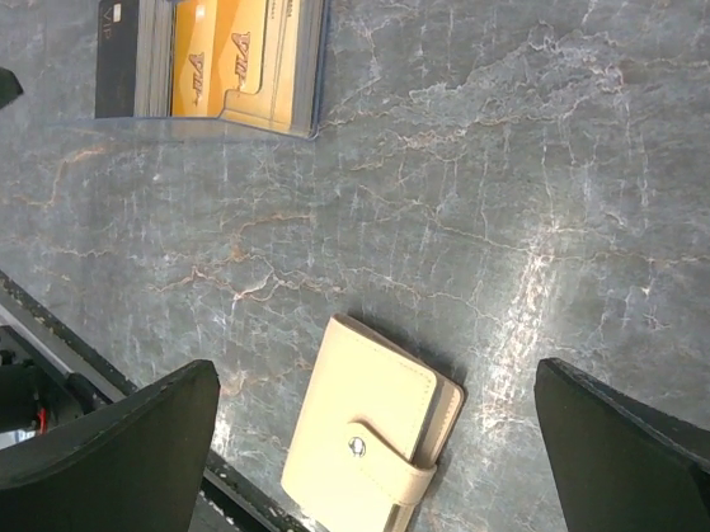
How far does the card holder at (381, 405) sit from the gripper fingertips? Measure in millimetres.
114
